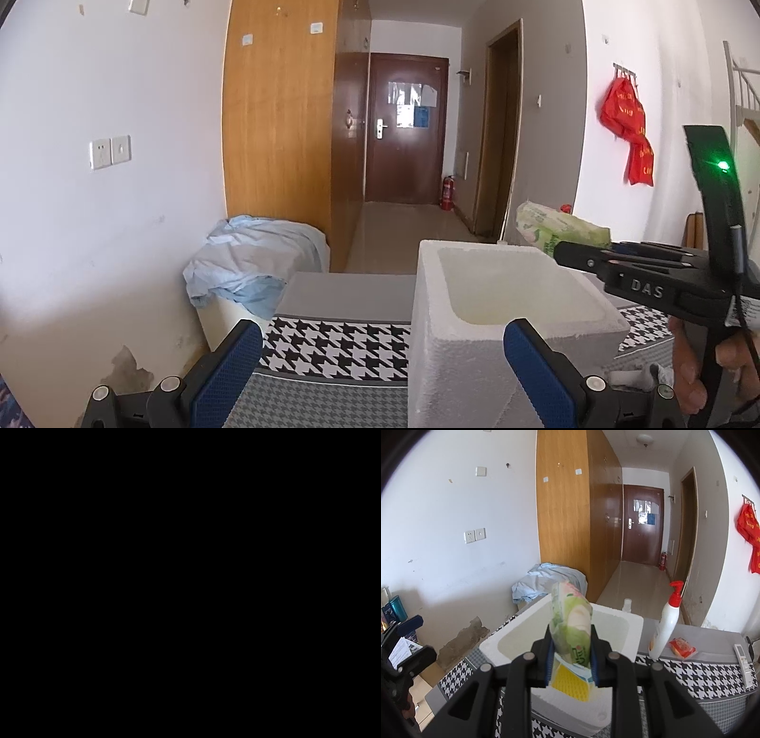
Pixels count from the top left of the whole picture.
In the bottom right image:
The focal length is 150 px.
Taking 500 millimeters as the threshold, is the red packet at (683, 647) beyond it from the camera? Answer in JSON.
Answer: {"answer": false}
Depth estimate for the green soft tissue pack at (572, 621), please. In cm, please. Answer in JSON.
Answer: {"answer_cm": 9.6}
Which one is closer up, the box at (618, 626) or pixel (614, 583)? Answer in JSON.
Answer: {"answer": "box at (618, 626)"}
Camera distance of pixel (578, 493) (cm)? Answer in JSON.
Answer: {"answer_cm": 111.4}
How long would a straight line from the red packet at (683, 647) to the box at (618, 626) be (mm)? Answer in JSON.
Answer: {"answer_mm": 258}
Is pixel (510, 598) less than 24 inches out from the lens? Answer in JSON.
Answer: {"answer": false}
